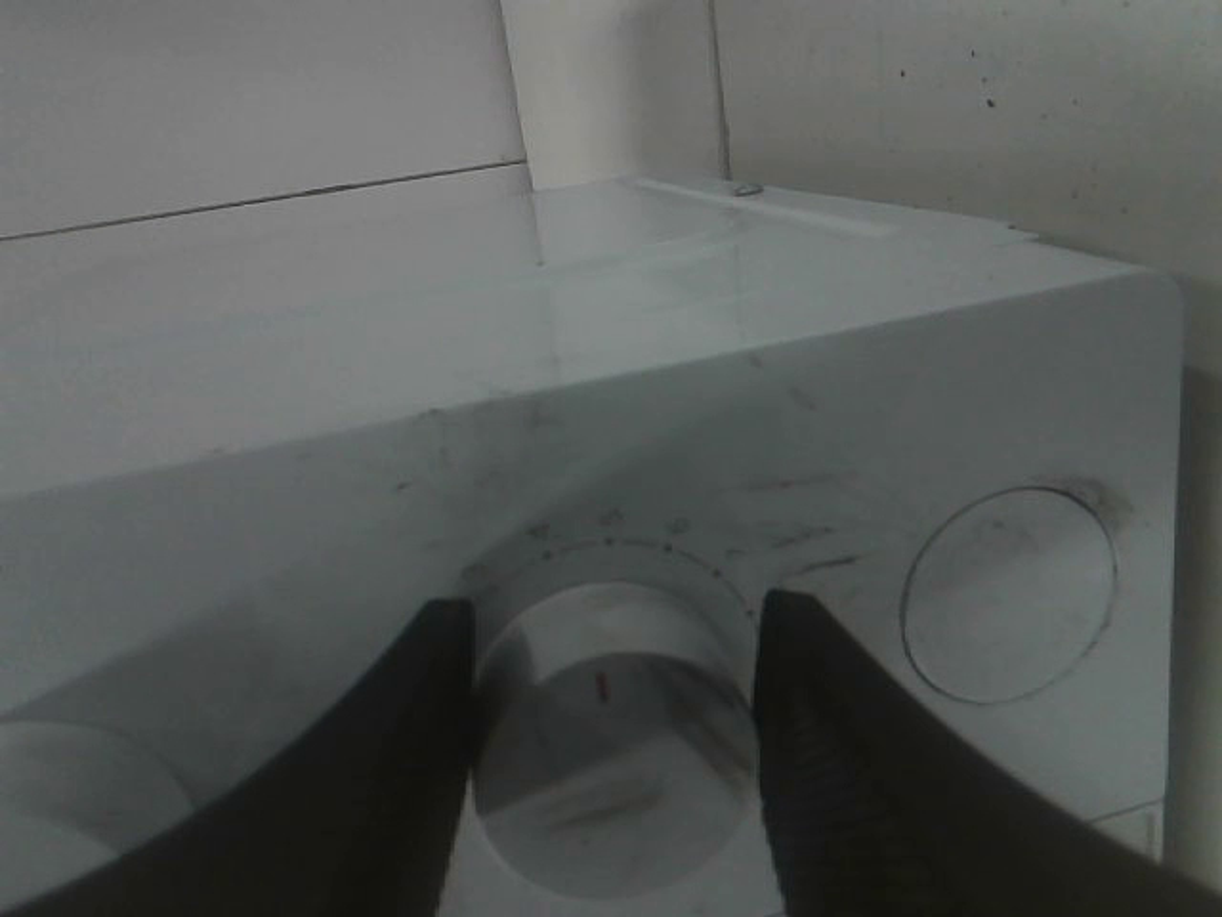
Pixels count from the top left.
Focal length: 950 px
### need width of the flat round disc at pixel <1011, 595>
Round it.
4cm

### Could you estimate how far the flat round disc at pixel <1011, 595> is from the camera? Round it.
14cm

